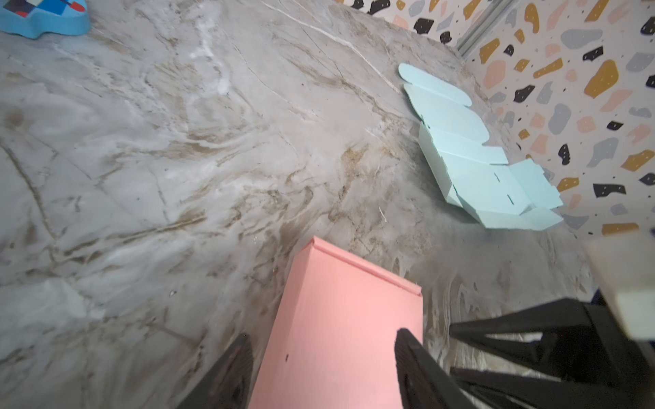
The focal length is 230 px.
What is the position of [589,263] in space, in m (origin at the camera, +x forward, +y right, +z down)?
(0.454, 0.526, 0.088)

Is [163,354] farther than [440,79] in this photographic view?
No

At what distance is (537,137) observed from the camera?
55.9cm

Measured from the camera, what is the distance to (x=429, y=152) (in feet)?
0.998

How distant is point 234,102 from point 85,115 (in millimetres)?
112

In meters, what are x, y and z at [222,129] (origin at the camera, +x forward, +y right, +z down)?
(0.215, -0.094, -0.075)

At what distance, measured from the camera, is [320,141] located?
0.263 m

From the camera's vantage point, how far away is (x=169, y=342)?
14.1 centimetres

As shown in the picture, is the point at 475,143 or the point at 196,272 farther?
the point at 475,143

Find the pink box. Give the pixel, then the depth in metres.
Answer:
(339, 319), 0.153 metres

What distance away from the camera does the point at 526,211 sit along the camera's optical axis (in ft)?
1.275

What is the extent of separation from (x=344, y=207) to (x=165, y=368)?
182mm

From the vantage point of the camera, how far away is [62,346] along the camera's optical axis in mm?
122

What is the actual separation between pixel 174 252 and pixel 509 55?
0.820 meters

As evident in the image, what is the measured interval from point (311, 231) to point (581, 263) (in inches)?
21.79

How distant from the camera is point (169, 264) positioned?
0.157 metres

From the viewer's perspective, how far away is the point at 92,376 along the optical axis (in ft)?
0.404

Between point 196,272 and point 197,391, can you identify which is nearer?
point 197,391
